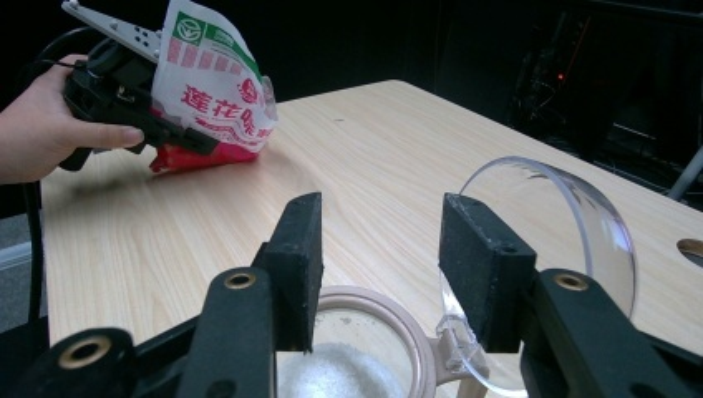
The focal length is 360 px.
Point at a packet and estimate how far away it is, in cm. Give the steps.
Location: (211, 88)
Opposite edges: (153, 85), (272, 88)
Size in pixels = sqrt((272 - 153)^2 + (88 - 85)^2) = 119 px
True size ≈ 11.3 cm
Depth = focal length * true size / size in pixels = 360 * 11.3 / 119 = 34.2 cm
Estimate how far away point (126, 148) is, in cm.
36.3
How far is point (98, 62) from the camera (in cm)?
30.0
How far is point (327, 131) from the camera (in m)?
0.53
